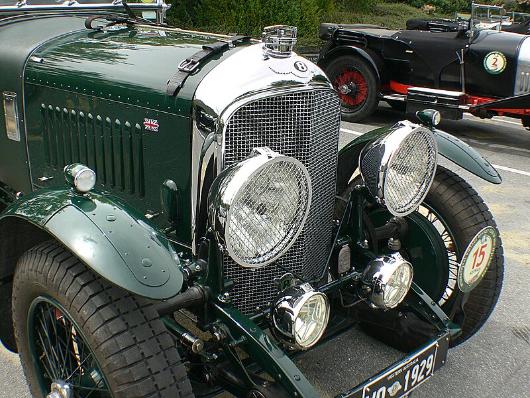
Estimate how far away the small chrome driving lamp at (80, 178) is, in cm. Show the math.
Edges: (64, 178), (96, 178)
True span ~ 10.5 cm
Span in the image = 96 - 64 = 32 px
Focal length ~ 560 px
Depth = focal length * true span / span in the image = 560 * 10.5 / 32 = 183.8 cm
